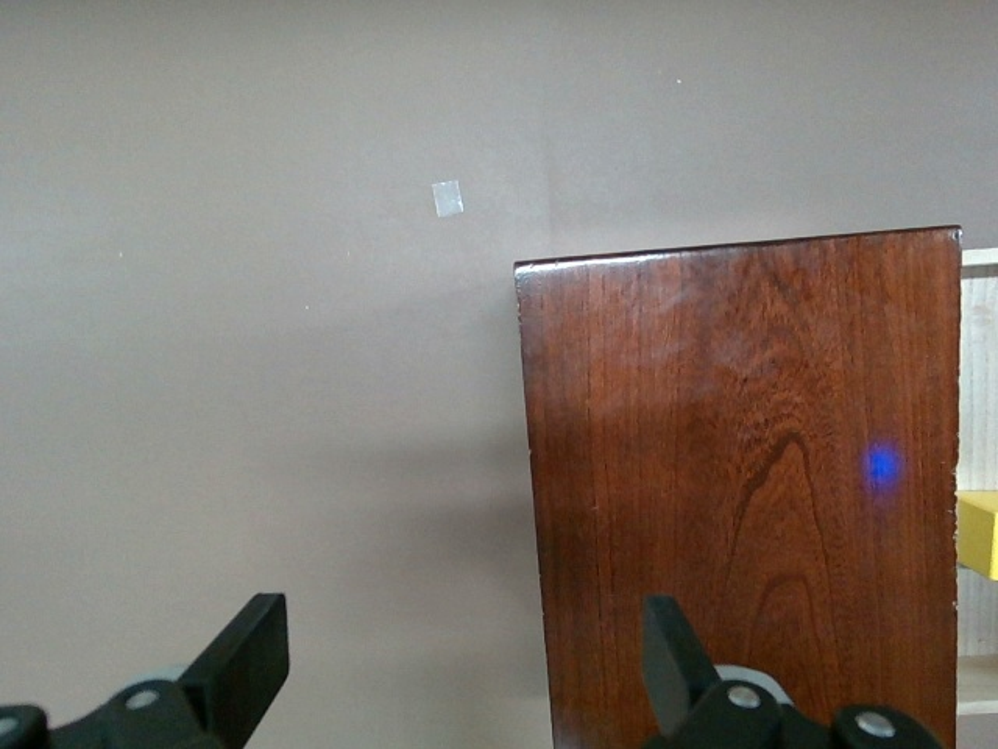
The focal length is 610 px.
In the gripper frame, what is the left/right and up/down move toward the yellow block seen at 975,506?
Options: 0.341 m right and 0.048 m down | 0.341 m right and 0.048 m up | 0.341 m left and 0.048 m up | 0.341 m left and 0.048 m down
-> 0.341 m right and 0.048 m down
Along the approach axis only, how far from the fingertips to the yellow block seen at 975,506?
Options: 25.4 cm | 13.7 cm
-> 25.4 cm
